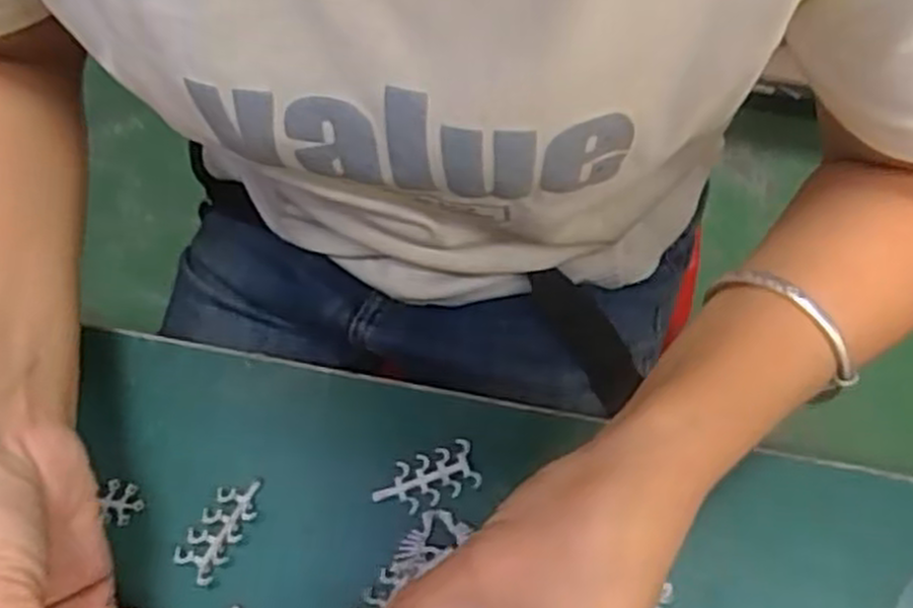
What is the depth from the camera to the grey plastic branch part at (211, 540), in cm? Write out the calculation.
Edge pixels: (257, 479), (191, 567)
Physical span across the line of sight ≈ 4.5 cm
Span in the image = √((257 - 191)² + (567 - 479)²) = 110 px
Focal length ≈ 800 px
Depth = focal length · physical span / span in the image = 800 · 4.5 / 110 = 32.7 cm
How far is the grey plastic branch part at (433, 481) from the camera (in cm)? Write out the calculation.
Edge pixels: (372, 501), (471, 462)
Physical span across the line of sight ≈ 4.4 cm
Span in the image = √((471 - 372)² + (501 - 462)²) = 106 px
Depth = focal length · physical span / span in the image = 800 · 4.4 / 106 = 33.2 cm
